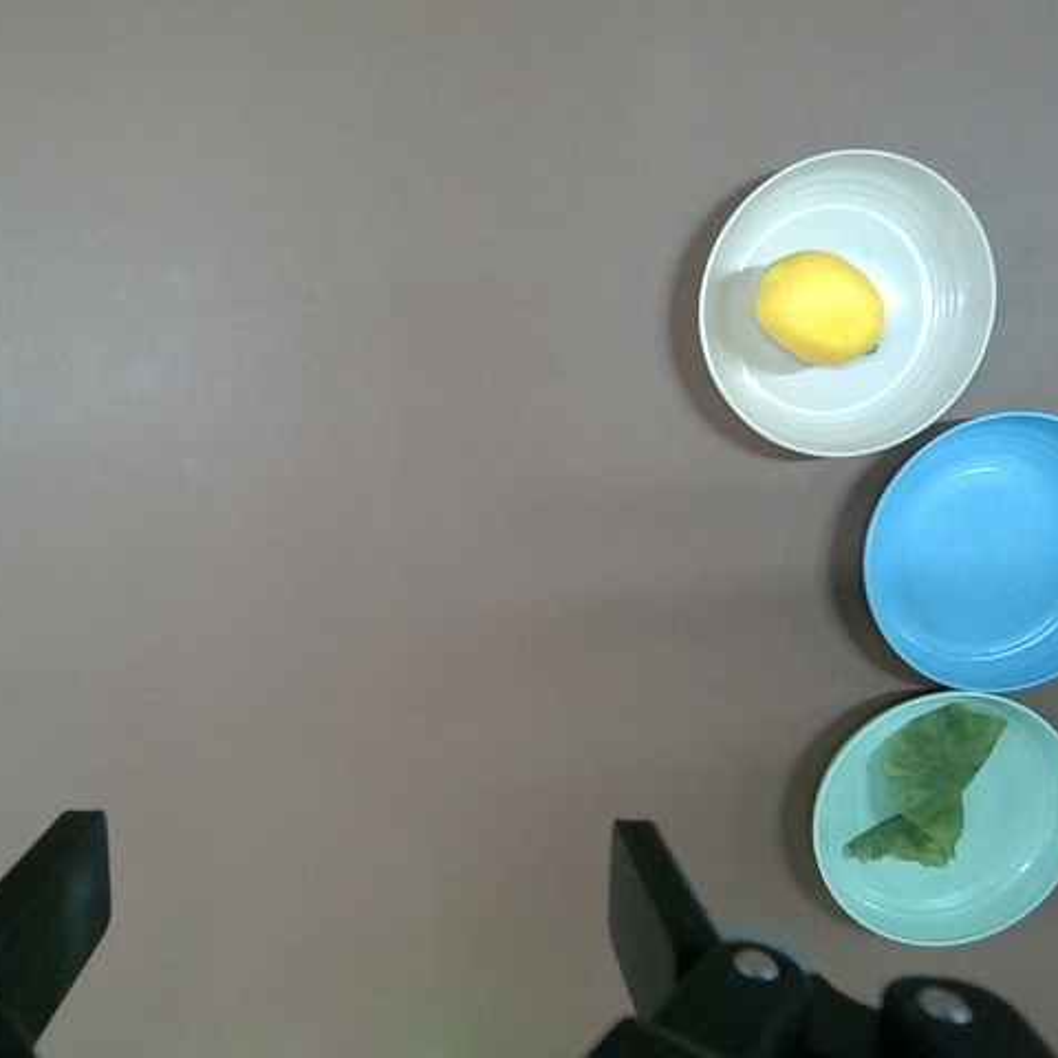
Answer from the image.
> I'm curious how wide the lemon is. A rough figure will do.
Looks like 81 mm.
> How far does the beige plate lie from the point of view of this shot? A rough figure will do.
That's 565 mm.
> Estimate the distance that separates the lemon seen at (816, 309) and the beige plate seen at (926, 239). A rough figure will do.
119 mm
